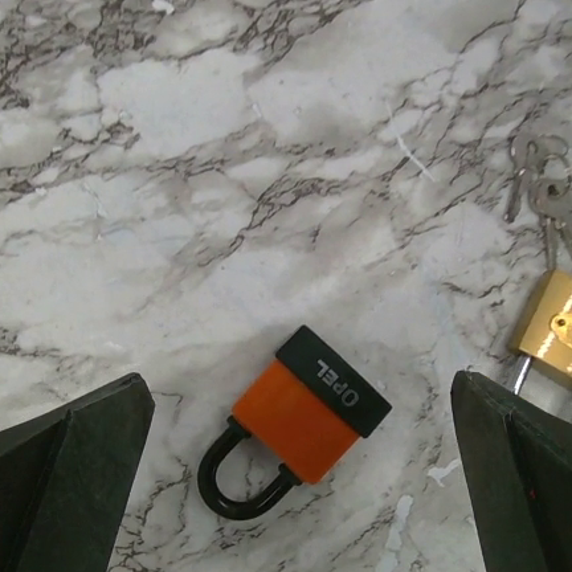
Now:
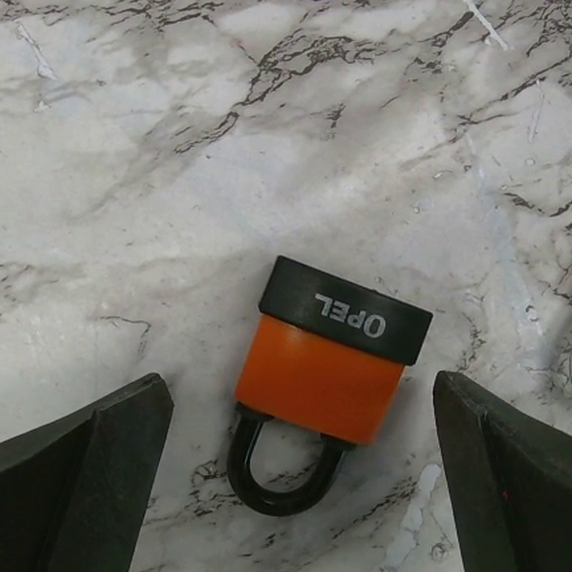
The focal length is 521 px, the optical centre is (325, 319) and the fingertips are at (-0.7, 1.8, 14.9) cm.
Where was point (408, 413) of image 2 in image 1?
[385, 454]
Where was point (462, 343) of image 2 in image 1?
[421, 397]
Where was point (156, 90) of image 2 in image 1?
[183, 222]
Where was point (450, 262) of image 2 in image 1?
[407, 336]
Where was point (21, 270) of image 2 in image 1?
[83, 360]
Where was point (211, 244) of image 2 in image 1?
[226, 332]
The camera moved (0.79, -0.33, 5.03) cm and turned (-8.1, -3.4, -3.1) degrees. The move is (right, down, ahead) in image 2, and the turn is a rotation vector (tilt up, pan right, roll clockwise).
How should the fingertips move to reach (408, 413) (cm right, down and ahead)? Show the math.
In image 1: (385, 454)
Lens distortion: small
Without the rotation = (385, 454) rotated by (8.1, 3.4, 3.1) degrees = (409, 382)
Parallax in y = 382 - 413 = -31 px
Pixels from centre = 382 - 319 = 63 px
Depth = (focal length · move down - pixels from centre · move ahead) / parallax = (521 · (-0.33) - 63 · 5.03) / (-31) = (-171.93 - 316.89) / (-31) = -488.82 / (-31) = 15.8 cm
Right of the camera = (x - centre x) · depth / focal length = (408 - 325) · 15.8 / 521 = 2.5 cm
Down from the camera = (y - centre y) · depth / focal length = (413 - 319) · 15.8 / 521 = 2.9 cm
From the fingertips = (right, down, depth) - fingertips = (2.5, 2.9, 15.8) - (-0.7, 1.8, 14.9) = (3.2, 1.1, 0.9) cm
Between the fingers? maybe
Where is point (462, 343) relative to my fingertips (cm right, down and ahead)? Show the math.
In image 1: (421, 397)
Lens distortion: small
Without the rotation = (421, 397) rotated by (8.1, 3.4, 3.1) degrees = (450, 329)
Parallax in y = 329 - 343 = -14 px
Pixels from centre = 329 - 319 = 10 px
Depth = (focal length · move down - pixels from centre · move ahead) / parallax = (521 · (-0.33) - 10 · 5.03) / (-14) = (-171.93 - 50.3) / (-14) = -222.23 / (-14) = 15.9 cm
Right of the camera = (x - centre x) · depth / focal length = (462 - 325) · 15.9 / 521 = 4.2 cm
Down from the camera = (y - centre y) · depth / focal length = (343 - 319) · 15.9 / 521 = 0.7 cm
From the fingertips = (right, down, depth) - fingertips = (4.2, 0.7, 15.9) - (-0.7, 1.8, 14.9) = (4.9, -1.1, 1.0) cm
Between the fingers? maybe
